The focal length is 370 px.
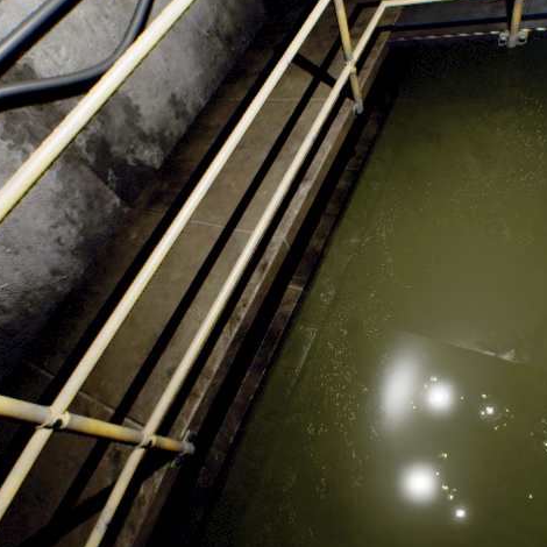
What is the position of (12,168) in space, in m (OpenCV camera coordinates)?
(-1.49, -0.60, 2.27)

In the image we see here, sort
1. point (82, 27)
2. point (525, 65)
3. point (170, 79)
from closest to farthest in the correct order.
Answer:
point (82, 27)
point (170, 79)
point (525, 65)

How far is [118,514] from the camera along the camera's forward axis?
1.74 m

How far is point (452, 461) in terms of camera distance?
2161 millimetres

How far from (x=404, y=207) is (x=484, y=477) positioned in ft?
7.04

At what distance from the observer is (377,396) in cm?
252

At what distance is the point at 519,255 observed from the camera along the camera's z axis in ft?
8.70

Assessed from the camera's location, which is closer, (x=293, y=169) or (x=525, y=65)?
(x=293, y=169)

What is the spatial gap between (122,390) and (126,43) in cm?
220

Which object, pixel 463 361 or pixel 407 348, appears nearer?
pixel 463 361

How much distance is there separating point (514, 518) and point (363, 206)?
2419 millimetres

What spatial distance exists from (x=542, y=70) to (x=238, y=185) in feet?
10.8

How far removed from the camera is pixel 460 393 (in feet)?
7.65

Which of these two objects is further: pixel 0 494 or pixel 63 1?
pixel 63 1

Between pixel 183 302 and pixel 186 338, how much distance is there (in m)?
0.25

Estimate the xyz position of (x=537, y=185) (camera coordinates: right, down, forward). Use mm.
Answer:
(2150, -713, 2892)

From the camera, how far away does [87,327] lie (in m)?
2.46

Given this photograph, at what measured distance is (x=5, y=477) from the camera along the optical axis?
2.08m

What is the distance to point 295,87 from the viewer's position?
3039mm

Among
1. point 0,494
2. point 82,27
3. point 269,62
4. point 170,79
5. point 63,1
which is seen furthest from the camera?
point 269,62

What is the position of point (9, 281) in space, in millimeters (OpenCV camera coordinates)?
(-1581, 51, 2382)

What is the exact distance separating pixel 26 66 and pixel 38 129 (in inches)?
12.8

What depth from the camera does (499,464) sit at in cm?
206
